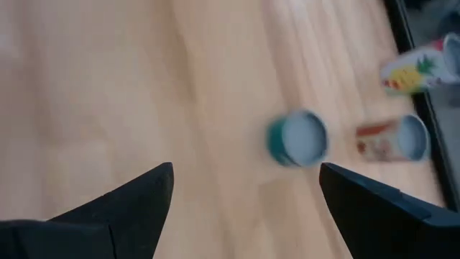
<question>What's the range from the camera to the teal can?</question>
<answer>It's 10.0 inches away.</answer>
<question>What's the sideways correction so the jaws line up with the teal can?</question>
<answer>About 2.5 inches to the right, I think.</answer>
